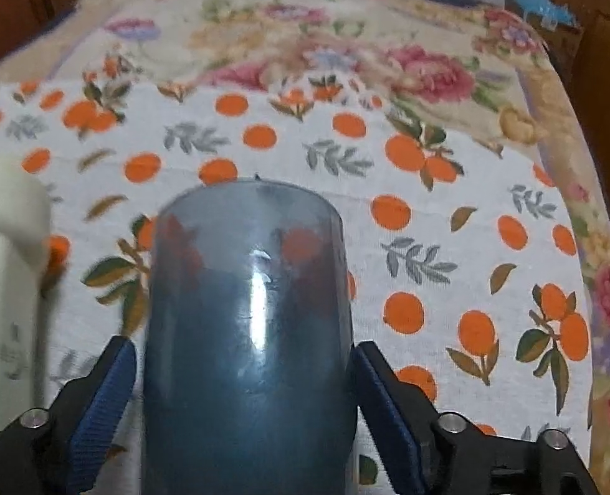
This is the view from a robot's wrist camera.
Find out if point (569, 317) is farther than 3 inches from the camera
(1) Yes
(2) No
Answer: 1
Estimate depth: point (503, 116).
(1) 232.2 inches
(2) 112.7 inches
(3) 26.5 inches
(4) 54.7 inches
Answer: 3
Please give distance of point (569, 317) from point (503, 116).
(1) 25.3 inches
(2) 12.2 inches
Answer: 1
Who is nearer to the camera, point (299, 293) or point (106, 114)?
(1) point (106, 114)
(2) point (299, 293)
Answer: 2
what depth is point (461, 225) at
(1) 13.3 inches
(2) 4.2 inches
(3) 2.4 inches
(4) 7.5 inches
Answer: 4
